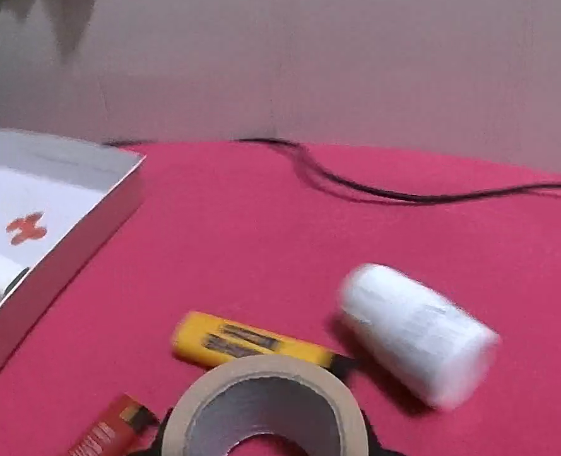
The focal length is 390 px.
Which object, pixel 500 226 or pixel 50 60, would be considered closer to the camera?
pixel 500 226

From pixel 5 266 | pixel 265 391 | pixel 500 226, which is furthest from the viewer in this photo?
pixel 500 226

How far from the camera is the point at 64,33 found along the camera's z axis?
334mm

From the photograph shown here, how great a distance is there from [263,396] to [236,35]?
0.315 meters

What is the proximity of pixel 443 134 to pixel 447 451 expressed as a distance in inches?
11.15

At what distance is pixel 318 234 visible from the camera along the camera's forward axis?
9.39 inches

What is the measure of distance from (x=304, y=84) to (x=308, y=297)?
0.714 feet

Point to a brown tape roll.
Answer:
(194, 414)

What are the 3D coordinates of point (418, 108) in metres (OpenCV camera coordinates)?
(0.121, -0.111, 0.322)

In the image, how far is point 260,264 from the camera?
21.9 centimetres

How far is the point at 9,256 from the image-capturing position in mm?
229

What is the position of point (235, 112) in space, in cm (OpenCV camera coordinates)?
(-4.2, -11.3, 36.3)

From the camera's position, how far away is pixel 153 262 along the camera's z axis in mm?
229

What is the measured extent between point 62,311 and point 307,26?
28.7 centimetres

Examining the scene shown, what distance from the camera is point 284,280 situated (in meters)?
0.206

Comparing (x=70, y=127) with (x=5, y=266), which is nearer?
(x=5, y=266)

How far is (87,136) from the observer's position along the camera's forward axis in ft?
1.330

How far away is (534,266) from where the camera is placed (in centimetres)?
20.2
